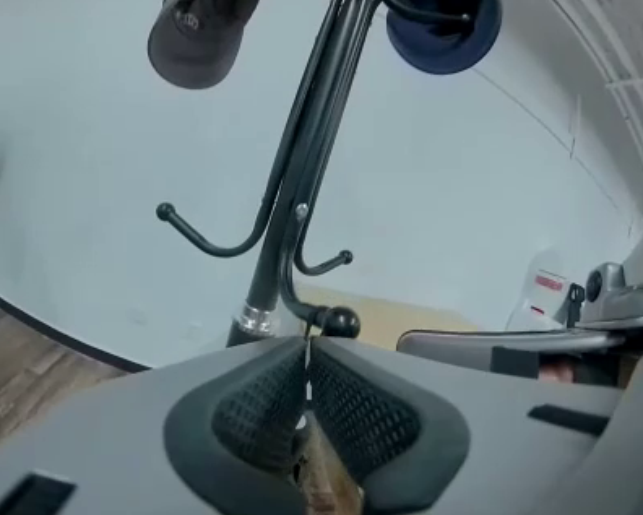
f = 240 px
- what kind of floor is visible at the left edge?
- wood-look floor
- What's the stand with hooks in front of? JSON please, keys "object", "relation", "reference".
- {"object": "stand with hooks", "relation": "in front of", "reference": "pale wall"}
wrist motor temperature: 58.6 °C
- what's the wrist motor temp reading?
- 58.6 °C
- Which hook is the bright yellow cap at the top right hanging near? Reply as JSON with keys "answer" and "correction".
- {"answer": "the upper right hook of the black stand", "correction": "the cap at the top right is dark blue, not yellow"}
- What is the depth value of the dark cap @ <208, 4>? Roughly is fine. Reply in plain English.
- Looks like 220 mm.
